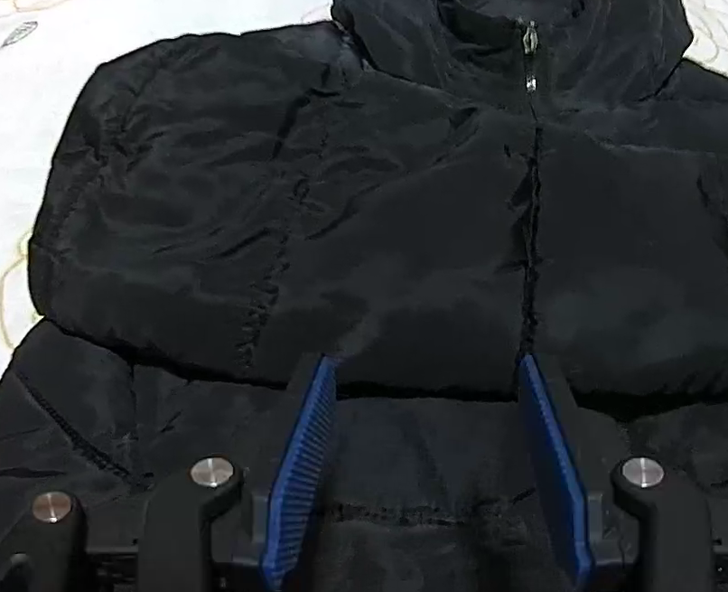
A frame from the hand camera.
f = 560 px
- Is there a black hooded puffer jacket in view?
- Yes.
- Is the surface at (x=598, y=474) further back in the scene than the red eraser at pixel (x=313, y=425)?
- There isn't a red eraser in this view.
